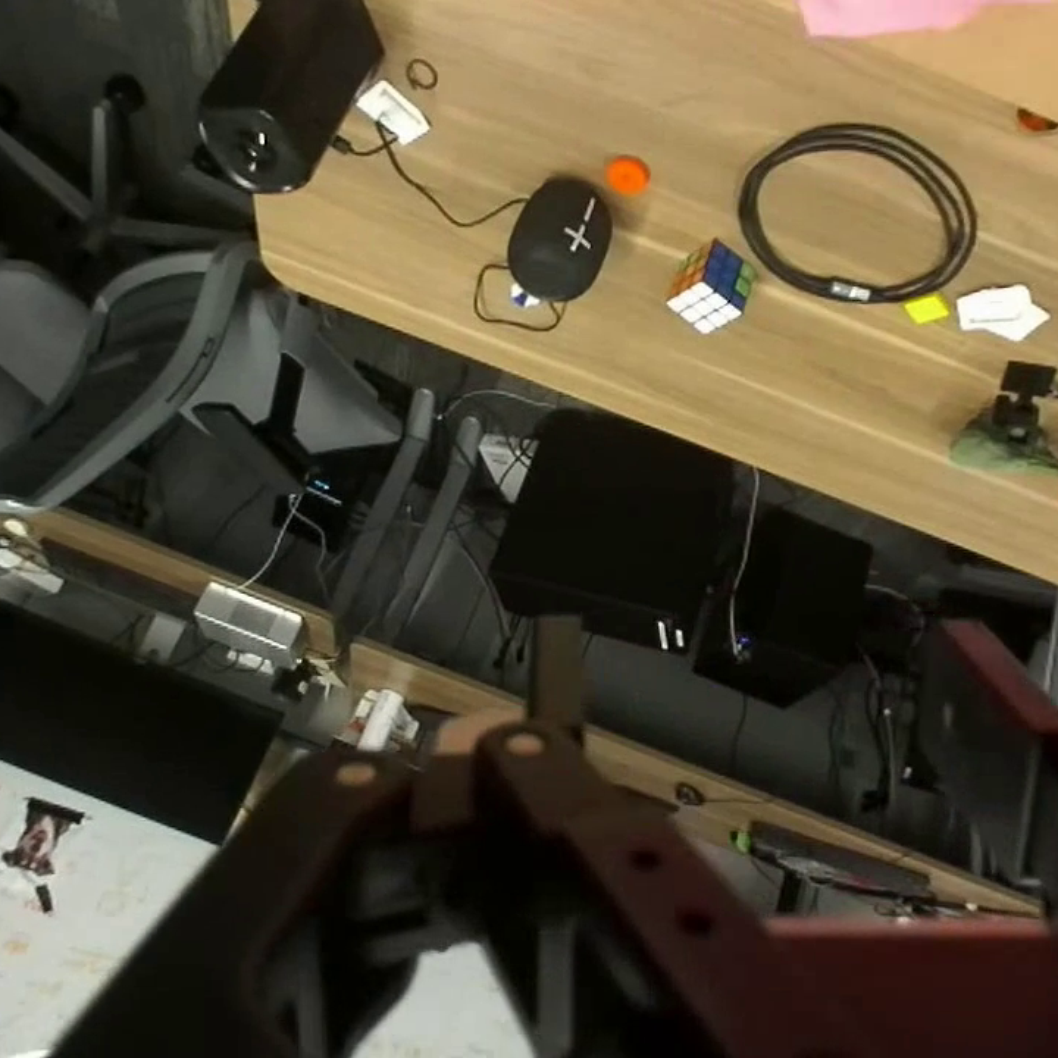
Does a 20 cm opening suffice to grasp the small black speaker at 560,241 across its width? Yes
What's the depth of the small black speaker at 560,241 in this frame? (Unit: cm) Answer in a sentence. The camera sees the small black speaker at 560,241 at a depth of 103.5 cm.
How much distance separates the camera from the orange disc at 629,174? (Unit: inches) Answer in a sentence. The range from the camera to the orange disc at 629,174 is 40.8 in.
